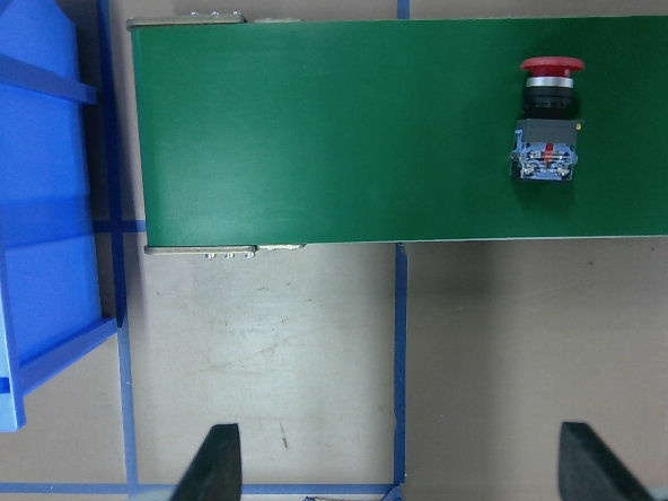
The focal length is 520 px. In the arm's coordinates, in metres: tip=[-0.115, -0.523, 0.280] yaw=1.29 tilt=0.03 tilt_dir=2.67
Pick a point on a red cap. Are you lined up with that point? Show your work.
Red cap: pixel (547, 66)
Where the gripper would land: (379, 284)
Gap right in the picture ≈ 0.110 m
Gap up in the picture ≈ 0.158 m
Picture right, in the arm's axes = (cos(yaw), sin(yaw)) = (cos(1.29), sin(1.29)) = (0.277, 0.961)
Picture up, in the arm's axes = (-sin(yaw), cos(yaw)) = (-0.961, 0.277)
Move = gap right · picture right + gap up · picture up = 0.110 · (0.277, 0.961) + 0.158 · (-0.961, 0.277) = (-0.121, 0.149) m
Goal = tip + move = (-0.115, -0.523) + (-0.121, 0.149) = (-0.236, -0.374) m
Length of the move = √((-0.121)² + 0.149²) = 0.192 m
Lined up (within 0.02 m)? 0.192 ≥ 0.02, so no
